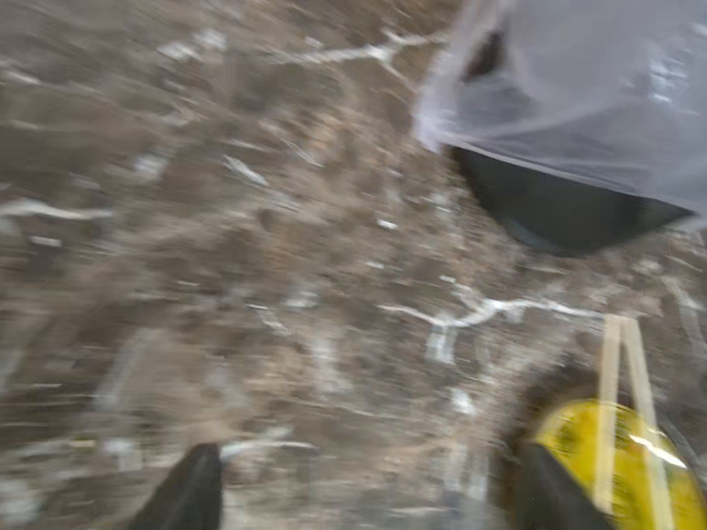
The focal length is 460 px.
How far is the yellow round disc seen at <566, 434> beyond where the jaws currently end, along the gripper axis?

Roughly 144mm.

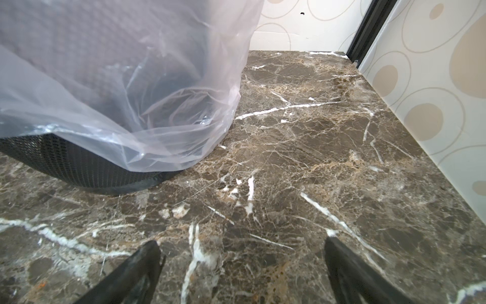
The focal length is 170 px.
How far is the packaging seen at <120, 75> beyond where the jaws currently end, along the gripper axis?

Roughly 23mm.

